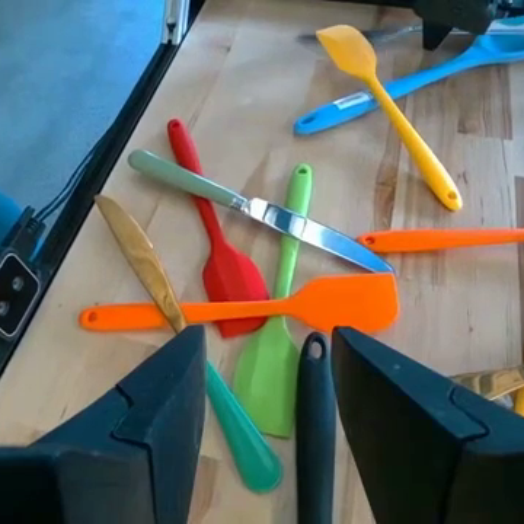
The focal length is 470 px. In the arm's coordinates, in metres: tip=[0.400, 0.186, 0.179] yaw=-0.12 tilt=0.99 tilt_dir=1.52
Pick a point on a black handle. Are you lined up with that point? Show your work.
Black handle: at (310, 415)
Going straight down, the gripper lands at: (285, 490)
Offset right in the picture ≈ 0.017 m
Offset up in the picture ≈ 0.039 m
Picture right, in the arm's axes = (cos(yaw), sin(yaw)) = (cos(-0.12), sin(-0.12)) = (0.993, -0.120)
Picture up, in the arm's axes = (-sin(yaw), cos(yaw)) = (0.120, 0.993)
Move = offset right × picture right + offset up × picture up = 0.017 × (0.993, -0.120) + 0.039 × (0.120, 0.993) = (0.022, 0.037) m
Target = tip + move = (0.400, 0.186) + (0.022, 0.037) = (0.422, 0.223) m
Distance to move = √(0.022² + 0.037²) = 0.043 m
Lined up (within 0.02 m)? 0.043 ≥ 0.02, so no
